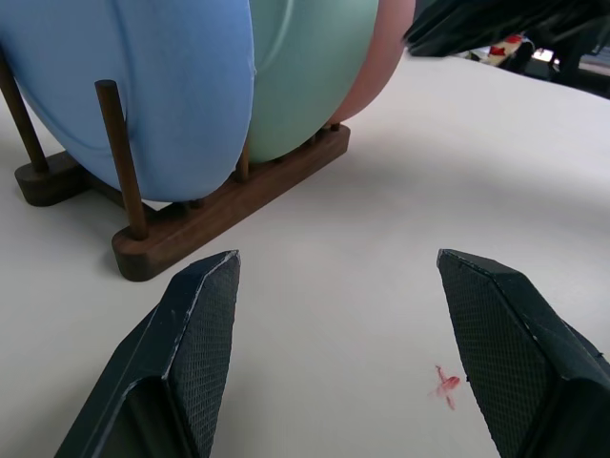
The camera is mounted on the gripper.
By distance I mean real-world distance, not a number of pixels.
- What's the as-the-crow-flies distance from the spot at pixel <80, 254> to the spot at pixel <43, 171>? Tell me briefly.
- Somewhere around 2.4 inches.
- Tell me how far into the scene the spot at pixel <289, 131> sits, measured from the camera. Tell me briefly.
- Close to 8.7 inches.
- In this photo, does the spot at pixel <489, 365> lie less than 7.4 inches from the point the shot was taken from? (Y/N)
- Y
- What's the range from the camera to the spot at pixel <490, 264>? Tell me briefly.
- 3.3 inches, roughly.
- What depth does the camera see the spot at pixel <249, 182> at? Tell me briefly.
- 9.3 inches from the camera.
- Tell me the distance from the camera to the spot at pixel <223, 329>. Tell me briefly.
- Approximately 3.5 inches.
- what is distance of the spot at pixel <80, 254> to the camera
Tell me briefly.
- About 8.0 inches.
- Say the depth of the spot at pixel <43, 171>. Tell me briefly.
- 8.7 inches from the camera.
